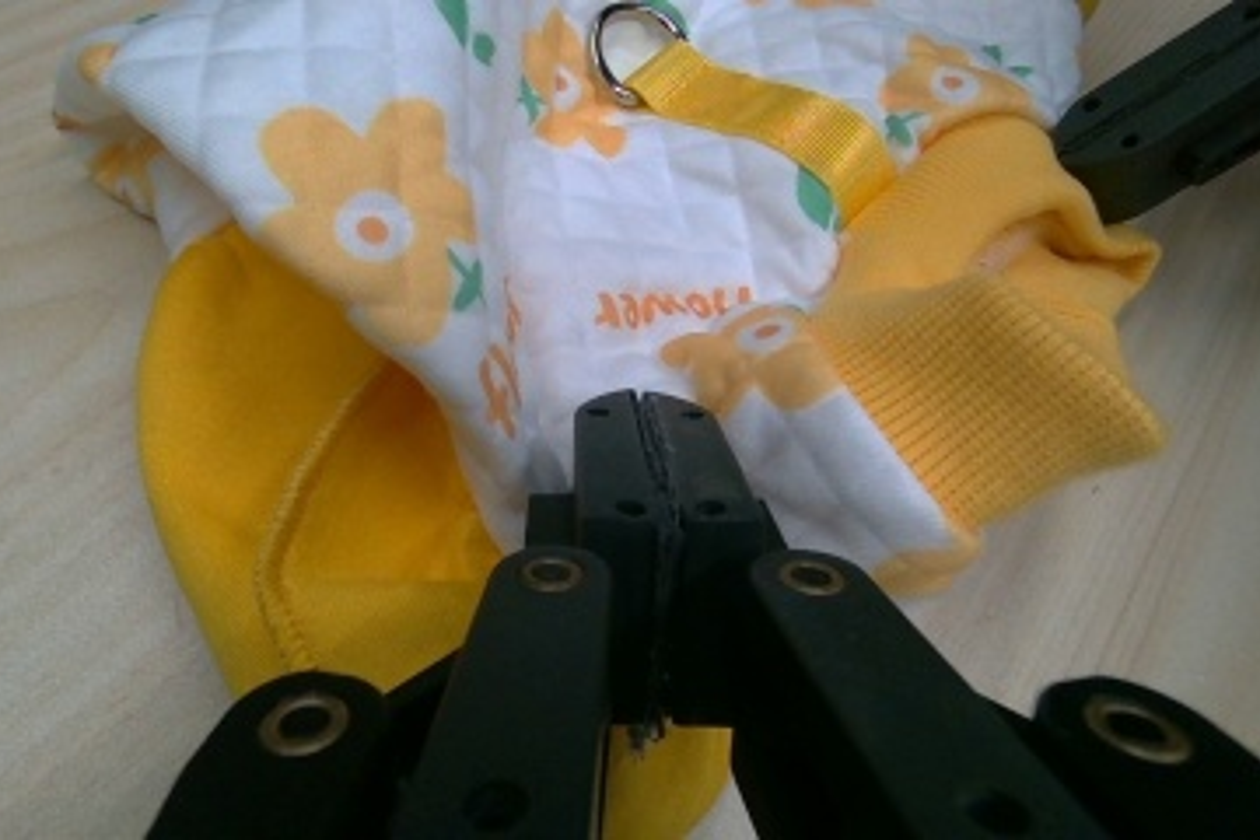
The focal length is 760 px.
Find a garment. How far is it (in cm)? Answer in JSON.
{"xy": [477, 250], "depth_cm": 9.0}
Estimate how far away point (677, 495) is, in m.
0.081
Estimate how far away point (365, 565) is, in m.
0.097
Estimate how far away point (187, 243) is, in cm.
10.3
